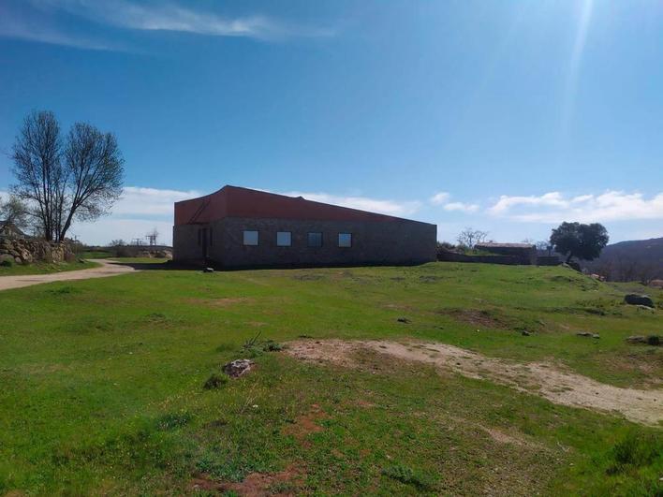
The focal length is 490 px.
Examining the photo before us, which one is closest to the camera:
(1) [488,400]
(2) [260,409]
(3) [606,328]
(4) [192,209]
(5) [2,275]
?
(2) [260,409]

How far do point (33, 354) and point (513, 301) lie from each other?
17090 millimetres

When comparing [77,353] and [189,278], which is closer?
[77,353]

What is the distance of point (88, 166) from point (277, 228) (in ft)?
45.4

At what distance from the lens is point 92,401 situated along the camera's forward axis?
587 cm

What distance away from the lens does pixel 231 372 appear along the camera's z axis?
7.18 metres

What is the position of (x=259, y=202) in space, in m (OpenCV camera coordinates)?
(-5.07, -3.25, 34.47)

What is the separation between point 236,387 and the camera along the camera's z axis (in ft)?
21.1

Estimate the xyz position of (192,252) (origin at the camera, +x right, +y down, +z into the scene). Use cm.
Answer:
(-1151, 31, 4031)

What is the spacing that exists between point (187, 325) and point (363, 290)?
11.2m

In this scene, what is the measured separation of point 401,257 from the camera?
40531 mm

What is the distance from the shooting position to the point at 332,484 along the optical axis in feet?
13.2

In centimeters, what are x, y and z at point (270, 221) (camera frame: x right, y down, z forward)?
(-439, -194, 3484)

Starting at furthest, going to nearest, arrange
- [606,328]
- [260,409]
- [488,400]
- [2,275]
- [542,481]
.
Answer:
[2,275] → [606,328] → [488,400] → [260,409] → [542,481]

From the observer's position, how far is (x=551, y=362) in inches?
415

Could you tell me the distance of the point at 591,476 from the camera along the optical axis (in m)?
4.63

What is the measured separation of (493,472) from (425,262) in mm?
36156

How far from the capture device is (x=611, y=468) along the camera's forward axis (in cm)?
464

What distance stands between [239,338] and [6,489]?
6.35 m

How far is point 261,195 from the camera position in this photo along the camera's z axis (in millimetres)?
34562

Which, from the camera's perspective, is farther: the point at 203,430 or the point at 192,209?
the point at 192,209

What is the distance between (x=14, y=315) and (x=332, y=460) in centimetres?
974

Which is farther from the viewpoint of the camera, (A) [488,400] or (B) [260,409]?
(A) [488,400]
